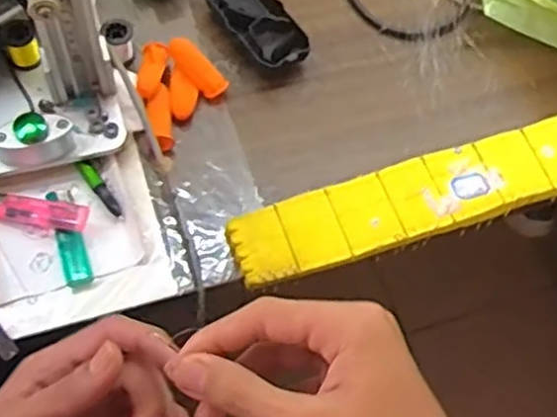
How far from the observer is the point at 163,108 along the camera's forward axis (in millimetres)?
580

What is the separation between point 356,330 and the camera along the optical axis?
27.7 centimetres

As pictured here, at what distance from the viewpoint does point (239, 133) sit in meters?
0.59

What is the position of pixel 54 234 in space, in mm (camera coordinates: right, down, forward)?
(-169, 20, 529)

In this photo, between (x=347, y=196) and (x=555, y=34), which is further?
(x=555, y=34)

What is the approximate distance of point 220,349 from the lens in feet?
0.97

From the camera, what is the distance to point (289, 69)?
62.3cm

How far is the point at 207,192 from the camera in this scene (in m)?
0.57

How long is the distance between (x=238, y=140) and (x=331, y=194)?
0.10 metres

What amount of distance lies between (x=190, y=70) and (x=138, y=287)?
19.1 cm

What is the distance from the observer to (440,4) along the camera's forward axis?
2.161ft

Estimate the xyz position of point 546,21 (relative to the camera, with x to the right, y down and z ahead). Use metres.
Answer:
(0.237, -0.166, 0.627)

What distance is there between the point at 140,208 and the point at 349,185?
16.4cm

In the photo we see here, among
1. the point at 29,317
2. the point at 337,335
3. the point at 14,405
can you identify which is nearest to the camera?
the point at 337,335

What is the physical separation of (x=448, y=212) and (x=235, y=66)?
22.5 centimetres

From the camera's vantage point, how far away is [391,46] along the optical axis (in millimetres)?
641

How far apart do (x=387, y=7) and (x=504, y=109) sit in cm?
14.7

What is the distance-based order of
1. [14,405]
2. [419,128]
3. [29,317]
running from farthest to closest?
[419,128] > [29,317] > [14,405]

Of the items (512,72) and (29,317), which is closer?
(29,317)

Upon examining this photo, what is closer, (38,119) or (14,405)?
(14,405)

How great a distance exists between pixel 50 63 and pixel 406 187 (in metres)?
0.29

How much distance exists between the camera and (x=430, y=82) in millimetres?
624

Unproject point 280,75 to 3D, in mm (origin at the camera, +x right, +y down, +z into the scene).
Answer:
(2, -117, 621)
